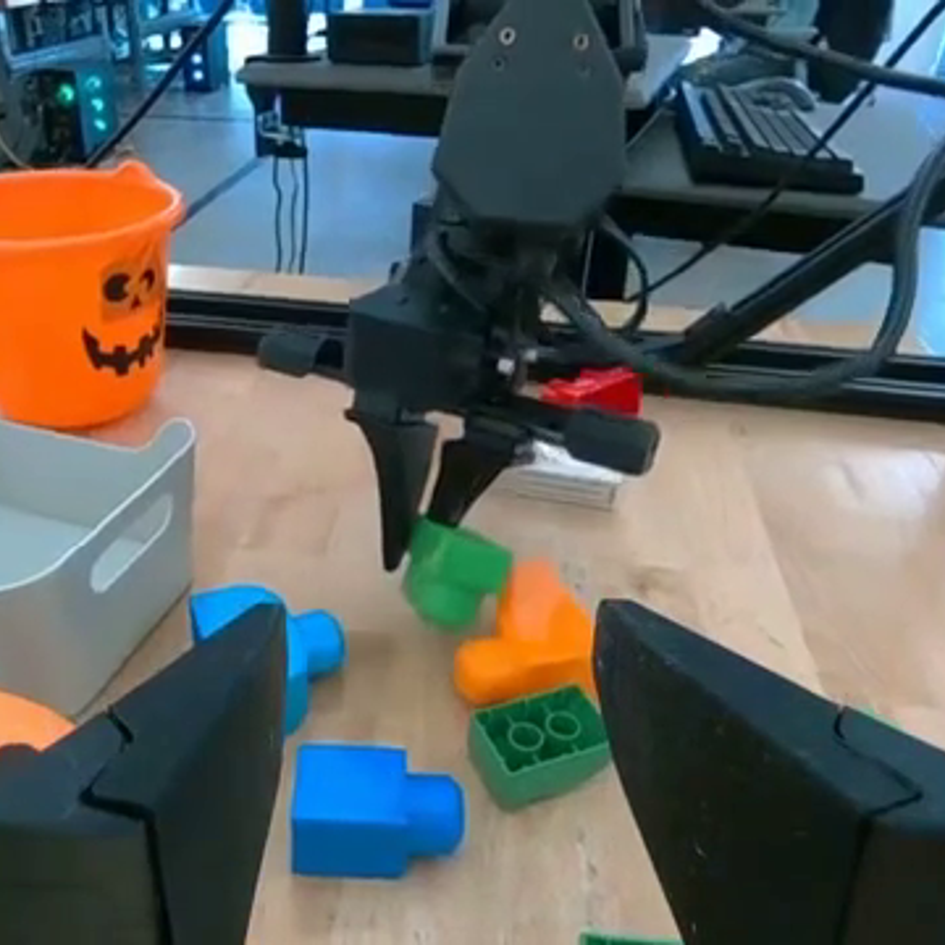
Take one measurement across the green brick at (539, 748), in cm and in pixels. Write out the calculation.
True size: about 3.6 cm
Endpoints: (526, 700), (552, 796)
Apparent size = sqrt((552 - 526)^2 + (796 - 700)^2) = 99 px
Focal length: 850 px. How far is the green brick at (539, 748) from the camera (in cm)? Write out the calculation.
Distance from the camera = focal length * true size / apparent size = 850 * 3.6 / 99 = 30.9 cm
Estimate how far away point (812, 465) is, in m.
0.52
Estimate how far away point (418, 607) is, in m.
0.37
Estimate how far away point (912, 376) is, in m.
0.60
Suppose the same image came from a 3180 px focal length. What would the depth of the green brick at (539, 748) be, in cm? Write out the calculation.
Distance from the camera = focal length * true size / apparent size = 3180 * 3.6 / 99 = 115.6 cm
